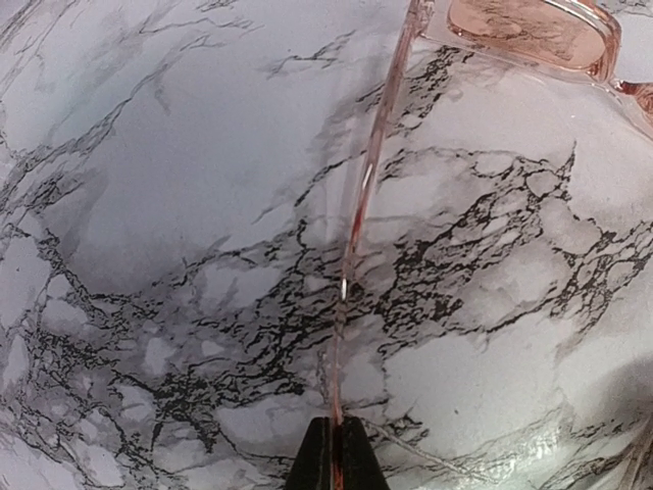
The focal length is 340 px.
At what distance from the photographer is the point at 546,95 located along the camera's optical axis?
0.328ft

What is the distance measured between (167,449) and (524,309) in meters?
0.14

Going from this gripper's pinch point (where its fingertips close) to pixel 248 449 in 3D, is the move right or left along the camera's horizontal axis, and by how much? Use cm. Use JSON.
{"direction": "left", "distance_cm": 3.0}

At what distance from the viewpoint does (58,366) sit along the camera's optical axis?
114 mm

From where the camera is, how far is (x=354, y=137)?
0.11 m

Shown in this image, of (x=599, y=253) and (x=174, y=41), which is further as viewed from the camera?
(x=174, y=41)

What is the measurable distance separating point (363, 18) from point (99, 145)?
120 mm

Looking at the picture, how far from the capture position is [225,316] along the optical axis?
10.6 cm

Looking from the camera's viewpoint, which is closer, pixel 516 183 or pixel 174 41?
pixel 516 183

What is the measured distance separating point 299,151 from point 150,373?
94mm

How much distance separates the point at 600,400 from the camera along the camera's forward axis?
88 millimetres

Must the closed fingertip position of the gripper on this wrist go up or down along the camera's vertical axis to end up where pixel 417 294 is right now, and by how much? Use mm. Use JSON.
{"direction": "up", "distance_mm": 41}

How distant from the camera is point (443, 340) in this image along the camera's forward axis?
98 mm

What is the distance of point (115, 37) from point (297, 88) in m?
0.11

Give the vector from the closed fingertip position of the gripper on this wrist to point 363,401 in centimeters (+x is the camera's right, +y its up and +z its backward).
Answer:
(0.8, 0.7, -0.6)

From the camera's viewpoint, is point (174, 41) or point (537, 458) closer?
point (537, 458)

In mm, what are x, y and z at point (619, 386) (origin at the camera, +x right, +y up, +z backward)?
(103, -48, -88)

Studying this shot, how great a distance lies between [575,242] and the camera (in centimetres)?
9.5

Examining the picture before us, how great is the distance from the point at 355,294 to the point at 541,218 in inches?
2.56

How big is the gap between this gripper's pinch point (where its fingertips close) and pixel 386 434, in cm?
1.7

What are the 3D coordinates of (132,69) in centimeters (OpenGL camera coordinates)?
(-9.0, 8.2, -12.2)

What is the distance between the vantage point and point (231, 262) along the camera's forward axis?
108 millimetres

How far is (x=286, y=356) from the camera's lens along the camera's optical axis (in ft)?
0.34

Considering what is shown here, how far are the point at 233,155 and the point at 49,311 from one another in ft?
0.36

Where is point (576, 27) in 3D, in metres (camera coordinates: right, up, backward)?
(0.105, 0.096, -0.100)
